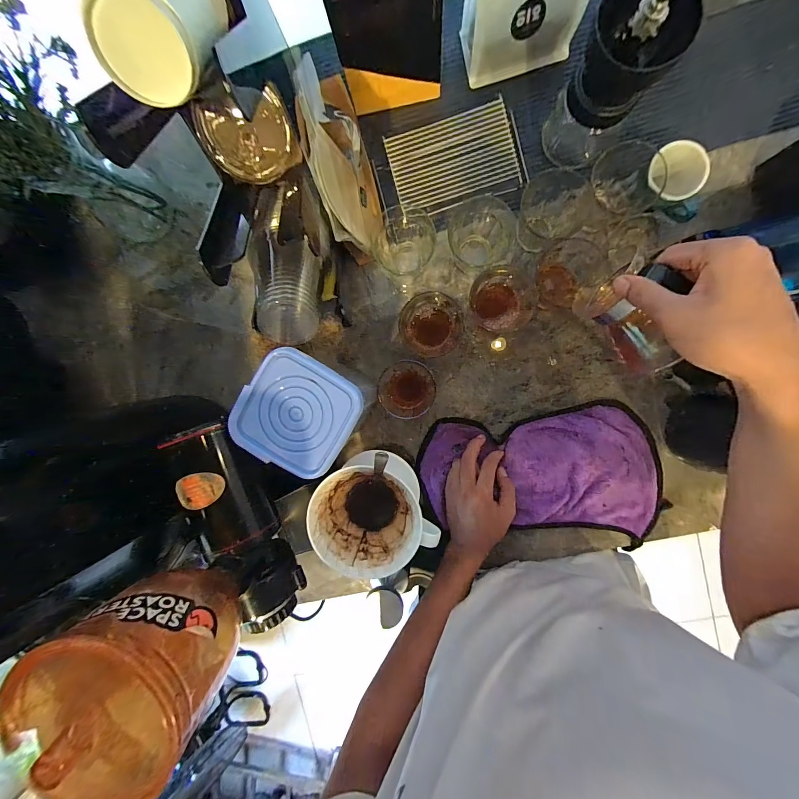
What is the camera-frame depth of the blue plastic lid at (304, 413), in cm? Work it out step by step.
Edges: (244, 386), (343, 448)
Real span across the line of sight: about 11.2 cm
Span in pixels = sqrt((343 - 244)^2 + (448 - 386)^2) = 117 px
Focal length: about 340 px
Distance from the camera = focal length * real span / span in pixels = 340 * 11.2 / 117 = 32.5 cm
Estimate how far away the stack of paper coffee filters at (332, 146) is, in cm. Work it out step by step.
Edges: (304, 53), (370, 259)
Real span across the line of sight: about 26.9 cm
Span in pixels = sqrt((370 - 304)^2 + (259 - 53)^2) = 216 px
Distance from the camera = focal length * real span / span in pixels = 340 * 26.9 / 216 = 42.3 cm
